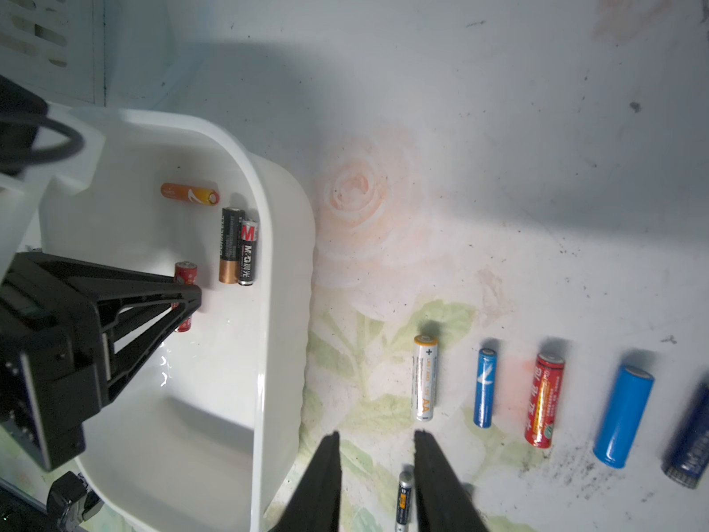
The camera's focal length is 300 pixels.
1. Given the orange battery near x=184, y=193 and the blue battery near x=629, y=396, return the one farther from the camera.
the orange battery
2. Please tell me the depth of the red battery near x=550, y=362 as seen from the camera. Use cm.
~15.7 cm
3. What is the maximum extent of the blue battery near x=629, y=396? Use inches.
~2.0 in
